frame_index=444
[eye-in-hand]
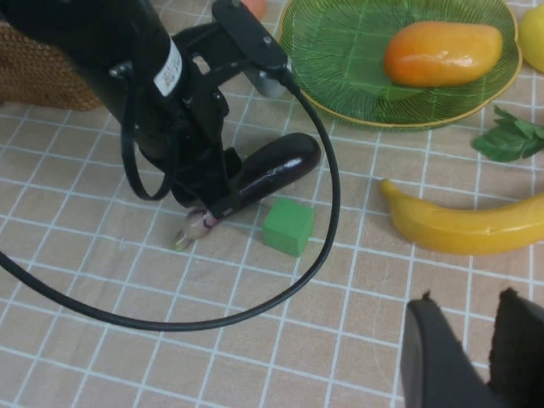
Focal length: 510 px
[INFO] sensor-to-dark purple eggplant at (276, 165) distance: 19 inches.
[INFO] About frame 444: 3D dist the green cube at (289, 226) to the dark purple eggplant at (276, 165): 3 inches.
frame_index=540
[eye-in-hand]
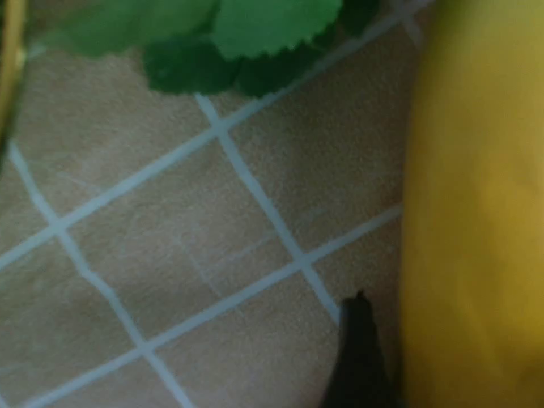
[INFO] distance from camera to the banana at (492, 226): 4 inches.
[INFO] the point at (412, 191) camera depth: 4 inches.
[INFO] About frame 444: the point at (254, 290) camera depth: 18 inches.
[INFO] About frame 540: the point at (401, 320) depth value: 5 inches.
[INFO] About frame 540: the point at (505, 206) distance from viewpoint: 4 inches.
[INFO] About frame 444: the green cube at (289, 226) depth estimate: 17 inches.
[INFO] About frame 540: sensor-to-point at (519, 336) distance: 4 inches.
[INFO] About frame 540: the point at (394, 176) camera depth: 5 inches.
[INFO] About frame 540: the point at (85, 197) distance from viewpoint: 5 inches.
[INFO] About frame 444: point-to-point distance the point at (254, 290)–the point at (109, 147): 9 inches.
